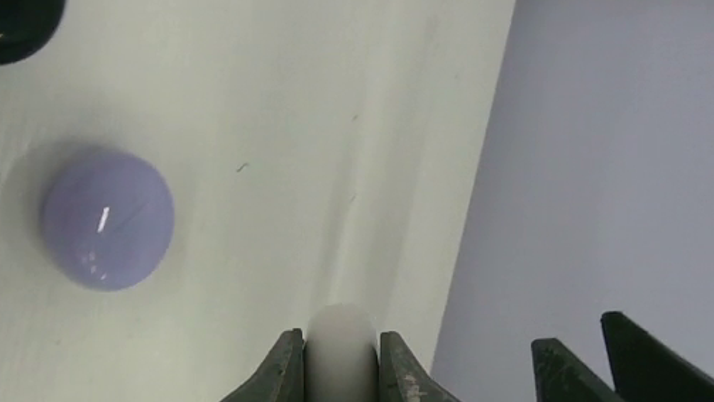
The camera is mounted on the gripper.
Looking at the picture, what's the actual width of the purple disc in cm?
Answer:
4.5
